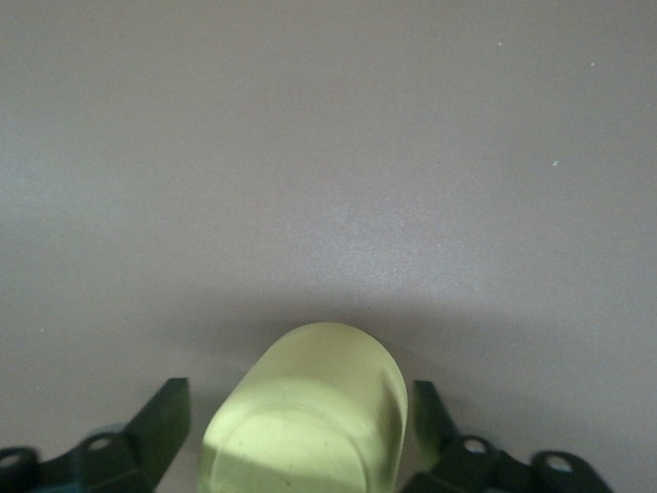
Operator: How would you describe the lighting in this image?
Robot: Dim and uneven, with soft shadows.
Operator: Report the depth value at the cup located at 308,410. Report lengths in inches. Digits only.
Robot: 4.1
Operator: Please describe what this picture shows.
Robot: The picture shows a pale yellow-green, cup-like object positioned between two black gripper fingers against a plain greyish surface.
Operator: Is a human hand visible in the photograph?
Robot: No, a human hand is not visible in the photograph.
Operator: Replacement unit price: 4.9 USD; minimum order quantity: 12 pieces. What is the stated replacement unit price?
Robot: The stated replacement unit price is 4.9 USD.
